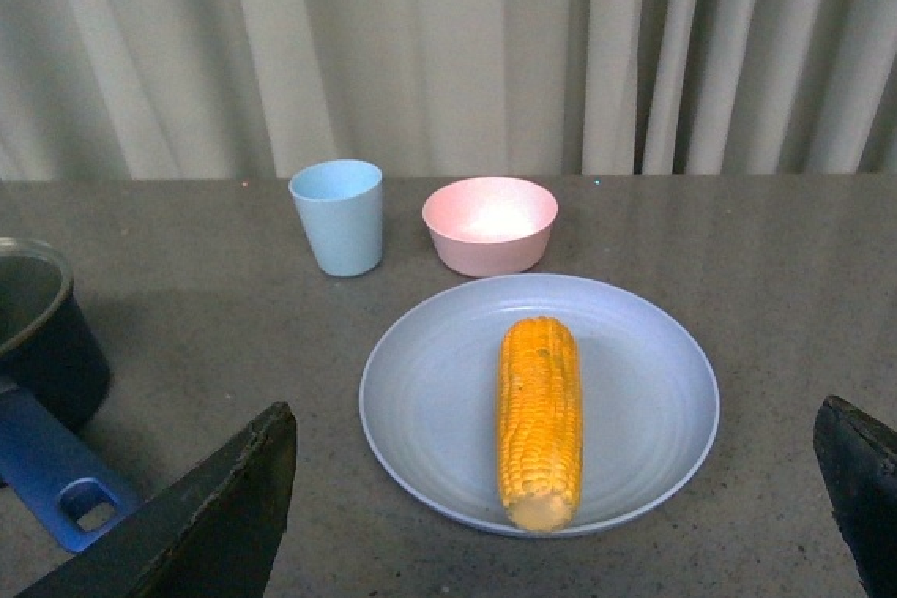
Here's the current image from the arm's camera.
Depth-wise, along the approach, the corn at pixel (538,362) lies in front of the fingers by 22.3 cm.
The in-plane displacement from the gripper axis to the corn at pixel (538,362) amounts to 1.3 cm right and 16.2 cm down.
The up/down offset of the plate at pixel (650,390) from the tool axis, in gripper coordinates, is 20.5 cm down.
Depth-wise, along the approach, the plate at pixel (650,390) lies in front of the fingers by 24.7 cm.
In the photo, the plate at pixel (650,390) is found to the right of the gripper.
